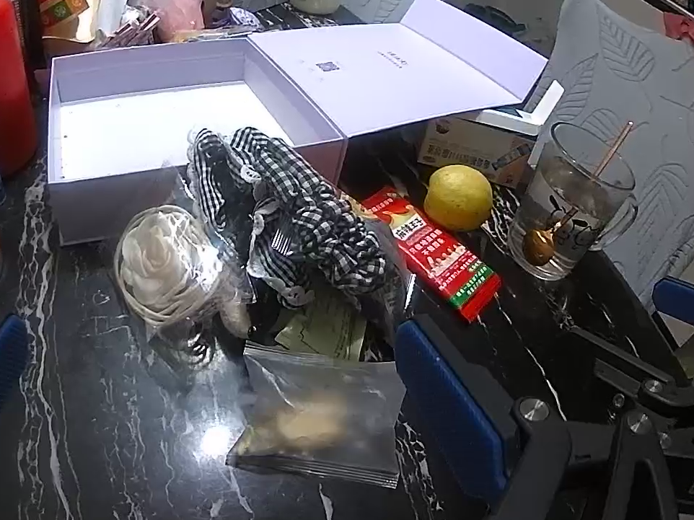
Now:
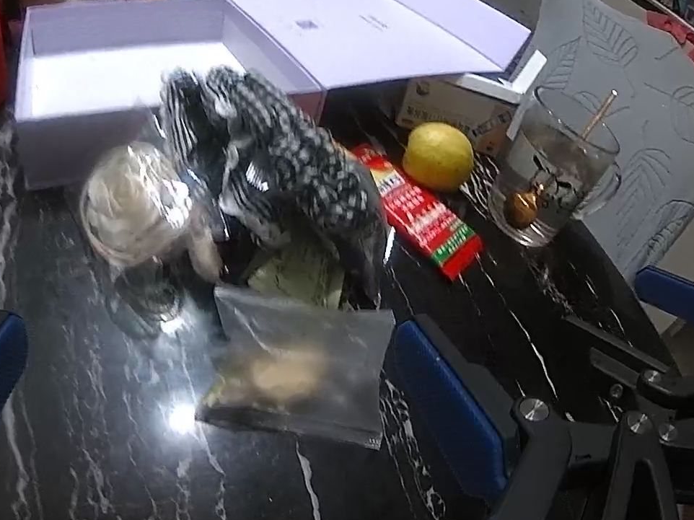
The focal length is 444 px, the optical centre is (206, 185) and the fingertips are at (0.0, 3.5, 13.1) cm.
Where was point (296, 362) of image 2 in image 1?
[319, 415]
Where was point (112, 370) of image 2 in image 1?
[150, 422]
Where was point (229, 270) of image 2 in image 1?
[257, 328]
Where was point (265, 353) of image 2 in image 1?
[290, 407]
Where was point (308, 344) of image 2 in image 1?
[330, 396]
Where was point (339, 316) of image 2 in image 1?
[359, 369]
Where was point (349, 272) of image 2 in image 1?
[370, 321]
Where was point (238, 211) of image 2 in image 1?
[265, 275]
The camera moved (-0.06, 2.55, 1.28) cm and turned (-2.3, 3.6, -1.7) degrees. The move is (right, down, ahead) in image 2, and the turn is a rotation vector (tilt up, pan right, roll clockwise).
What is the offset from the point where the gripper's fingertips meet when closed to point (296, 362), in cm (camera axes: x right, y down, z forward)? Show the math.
Same point in image 1: (319, 415)
Lens distortion: too large to triangulate
Depth ≈ 18.8 cm
Right of the camera ≈ 4.1 cm
Down from the camera ≈ 8.1 cm
From the fingertips = (right, down, depth) − fingertips = (4.1, 8.1, 18.8) − (0.0, 3.5, 13.1) = (4.1, 4.6, 5.7) cm
Would the fingertips close on that exact spot? no
